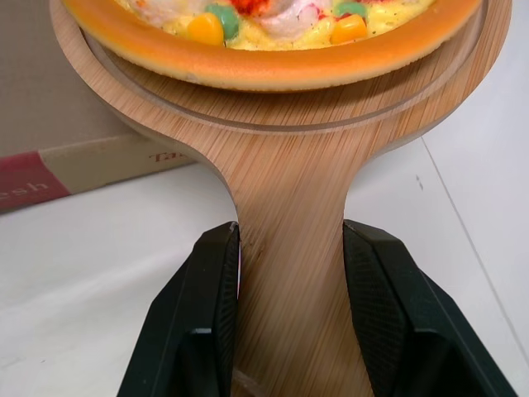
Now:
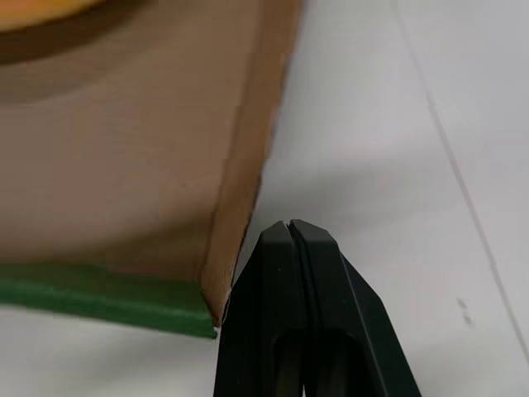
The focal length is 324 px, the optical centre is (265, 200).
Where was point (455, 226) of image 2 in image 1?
[422, 148]
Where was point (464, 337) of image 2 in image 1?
[431, 203]
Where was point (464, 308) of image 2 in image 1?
[430, 189]
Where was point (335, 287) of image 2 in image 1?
on the gripper
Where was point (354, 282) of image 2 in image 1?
on the gripper
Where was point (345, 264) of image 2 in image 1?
on the gripper
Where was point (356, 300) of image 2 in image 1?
on the gripper
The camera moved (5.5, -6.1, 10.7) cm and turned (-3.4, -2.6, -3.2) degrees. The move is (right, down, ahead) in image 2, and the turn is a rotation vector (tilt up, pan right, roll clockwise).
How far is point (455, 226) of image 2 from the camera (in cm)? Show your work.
Same point in image 1: (422, 148)
Lens distortion: small
With the camera's turn undone = (422, 148) rotated by (3.4, 2.6, 3.2) degrees = (446, 136)
Disparity in y = 136 - 226 = -90 px
Pixels from centre = 136 - 200 = -64 px
Depth = (focal length * move down - pixels from centre * move ahead) / disparity = (324 * (-6.1) - (-64) * 10.7) / (-90) = (-1976.4 - (-684.8)) / (-90) = -1291.6 / (-90) = 14.4 cm
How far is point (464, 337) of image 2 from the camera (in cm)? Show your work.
Same point in image 1: (431, 203)
Lens distortion: small
With the camera's turn undone = (431, 203) rotated by (3.4, 2.6, 3.2) degrees = (450, 194)
Disparity in y = 194 - 337 = -143 px
Pixels from centre = 194 - 200 = -6 px
Depth = (focal length * move down - pixels from centre * move ahead) / disparity = (324 * (-6.1) - (-6) * 10.7) / (-143) = (-1976.4 - (-64.2)) / (-143) = -1912.2 / (-143) = 13.4 cm
